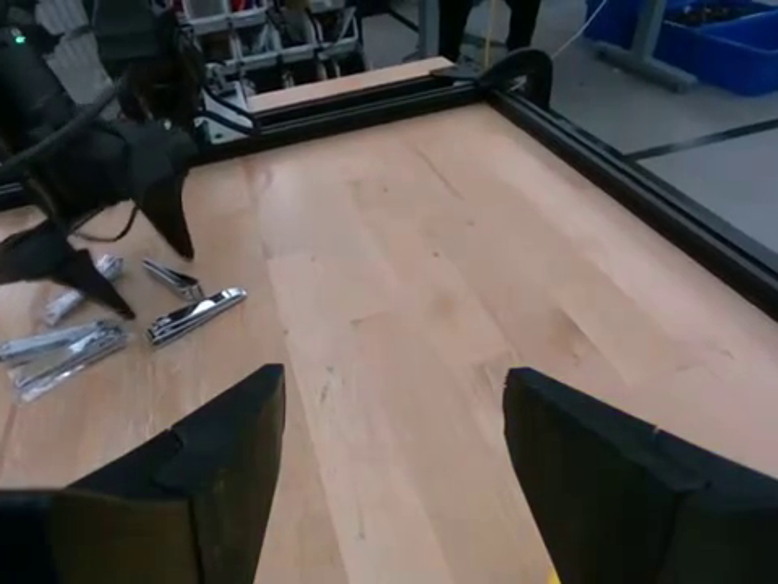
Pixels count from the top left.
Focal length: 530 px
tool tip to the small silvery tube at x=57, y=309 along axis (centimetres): 29.6
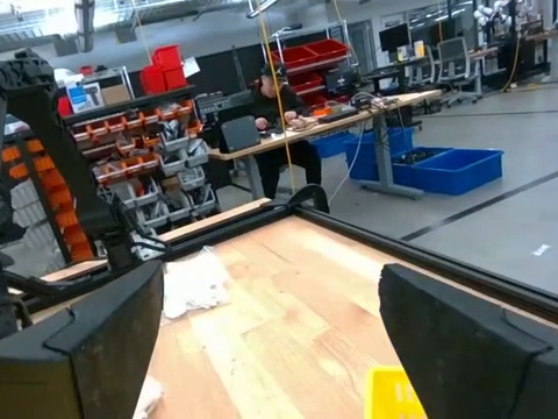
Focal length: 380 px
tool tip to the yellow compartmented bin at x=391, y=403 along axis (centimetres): 12.0
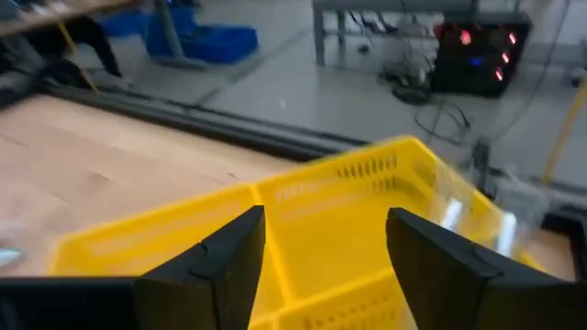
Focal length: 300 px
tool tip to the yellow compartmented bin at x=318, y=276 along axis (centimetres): 9.7
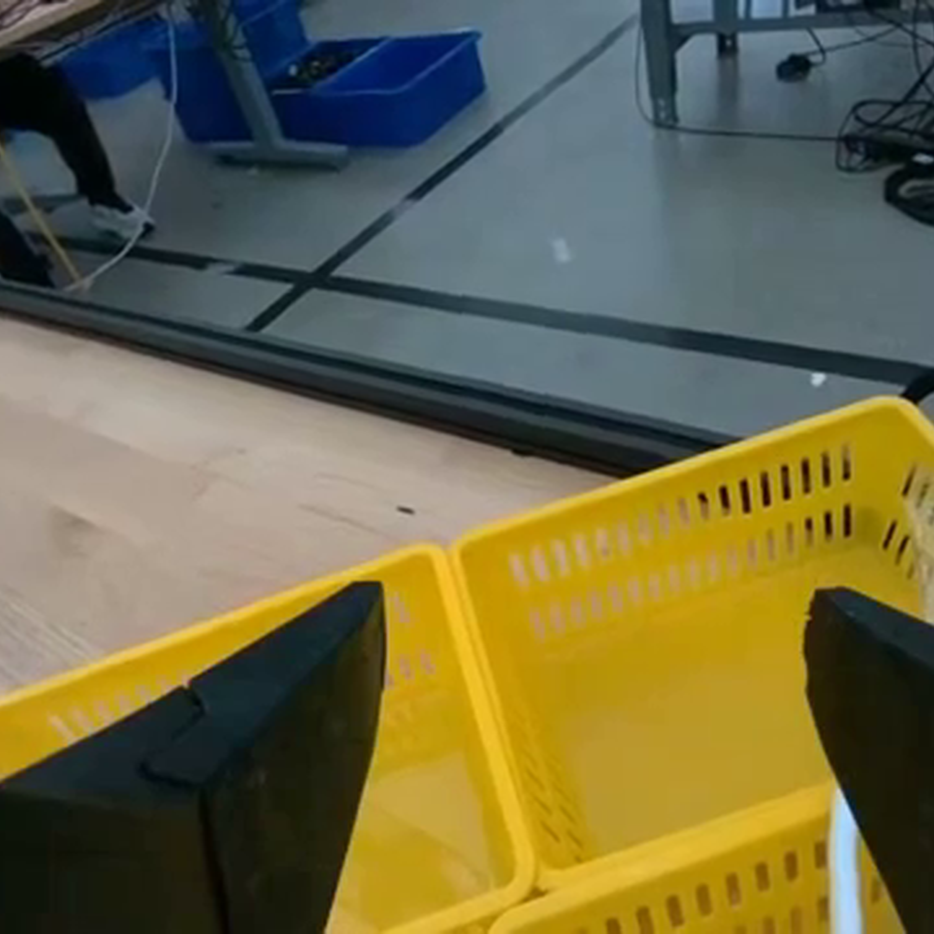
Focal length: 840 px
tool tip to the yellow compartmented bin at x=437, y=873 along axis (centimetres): 9.5
